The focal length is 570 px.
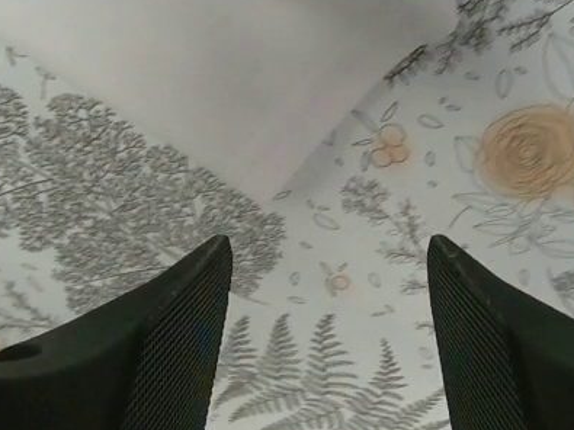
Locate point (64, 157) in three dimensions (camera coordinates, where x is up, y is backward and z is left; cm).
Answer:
(2.1, -21.5, 8.1)

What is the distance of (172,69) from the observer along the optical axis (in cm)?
19.1

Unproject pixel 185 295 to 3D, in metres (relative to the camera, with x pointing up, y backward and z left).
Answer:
(-0.015, -0.107, 0.018)

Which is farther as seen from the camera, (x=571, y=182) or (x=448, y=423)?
(x=448, y=423)

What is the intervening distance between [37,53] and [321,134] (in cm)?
9.9

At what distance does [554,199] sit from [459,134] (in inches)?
1.90

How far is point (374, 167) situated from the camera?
0.208 meters

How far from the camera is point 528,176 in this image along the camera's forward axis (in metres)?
0.205

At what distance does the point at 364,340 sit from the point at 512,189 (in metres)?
0.098

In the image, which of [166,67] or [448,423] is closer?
[166,67]

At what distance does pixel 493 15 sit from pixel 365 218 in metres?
0.088

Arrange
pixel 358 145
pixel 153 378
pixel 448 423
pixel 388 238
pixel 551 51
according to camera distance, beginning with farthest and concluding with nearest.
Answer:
pixel 448 423, pixel 388 238, pixel 358 145, pixel 551 51, pixel 153 378

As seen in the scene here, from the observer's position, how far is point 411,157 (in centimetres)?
20.4

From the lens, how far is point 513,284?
0.773ft

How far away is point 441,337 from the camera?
132 millimetres

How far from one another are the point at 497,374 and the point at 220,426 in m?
0.245

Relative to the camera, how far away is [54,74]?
0.643 feet

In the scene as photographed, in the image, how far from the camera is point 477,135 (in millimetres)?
197

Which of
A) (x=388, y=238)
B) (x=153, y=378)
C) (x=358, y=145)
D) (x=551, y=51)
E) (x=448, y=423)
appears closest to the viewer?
(x=153, y=378)

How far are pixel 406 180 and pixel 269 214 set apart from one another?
0.178ft

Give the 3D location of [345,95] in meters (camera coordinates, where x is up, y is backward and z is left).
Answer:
(0.041, -0.192, -0.020)

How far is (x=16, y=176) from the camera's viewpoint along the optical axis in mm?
222

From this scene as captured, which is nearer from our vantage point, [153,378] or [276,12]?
[153,378]
